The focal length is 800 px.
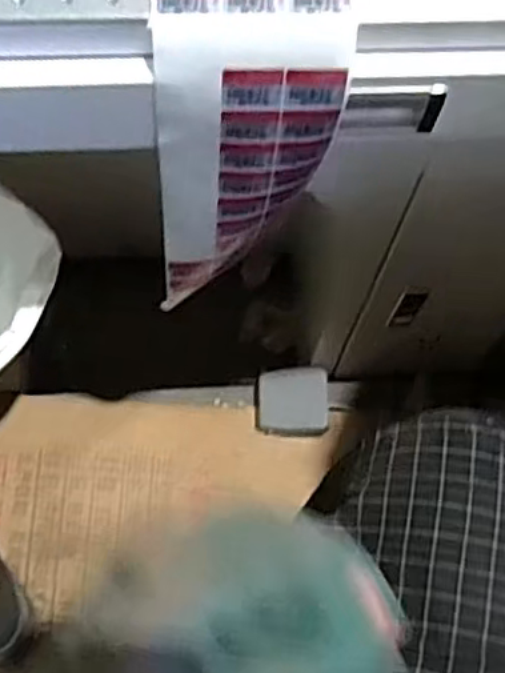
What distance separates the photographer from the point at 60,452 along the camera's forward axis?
86.9 cm

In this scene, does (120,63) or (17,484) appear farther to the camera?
(17,484)

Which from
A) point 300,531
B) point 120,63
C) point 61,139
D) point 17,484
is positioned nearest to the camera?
point 300,531

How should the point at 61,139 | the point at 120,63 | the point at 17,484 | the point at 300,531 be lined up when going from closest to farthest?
1. the point at 300,531
2. the point at 120,63
3. the point at 61,139
4. the point at 17,484

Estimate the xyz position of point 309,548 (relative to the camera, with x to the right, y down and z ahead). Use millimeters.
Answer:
(20, 74, 274)

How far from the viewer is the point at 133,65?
441 millimetres

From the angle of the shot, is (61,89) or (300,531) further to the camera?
(61,89)

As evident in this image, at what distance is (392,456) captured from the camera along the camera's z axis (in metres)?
0.43

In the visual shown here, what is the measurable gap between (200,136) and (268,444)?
0.47 metres

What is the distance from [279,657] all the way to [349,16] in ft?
1.08

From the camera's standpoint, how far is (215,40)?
0.43m

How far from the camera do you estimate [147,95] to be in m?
0.46

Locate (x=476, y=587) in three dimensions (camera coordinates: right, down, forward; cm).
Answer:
(10.9, 12.3, 38.9)

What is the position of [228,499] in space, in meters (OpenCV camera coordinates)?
(-0.027, 0.179, 0.869)

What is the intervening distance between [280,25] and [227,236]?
0.549 ft

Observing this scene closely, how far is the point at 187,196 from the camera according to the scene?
52.7cm

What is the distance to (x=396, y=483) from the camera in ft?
1.39

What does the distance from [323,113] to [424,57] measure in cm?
6.3

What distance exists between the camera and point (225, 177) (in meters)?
0.52

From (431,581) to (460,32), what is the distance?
29.2 centimetres

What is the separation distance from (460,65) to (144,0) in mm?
180

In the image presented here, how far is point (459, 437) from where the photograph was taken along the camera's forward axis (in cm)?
41.8

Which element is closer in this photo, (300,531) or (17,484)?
(300,531)
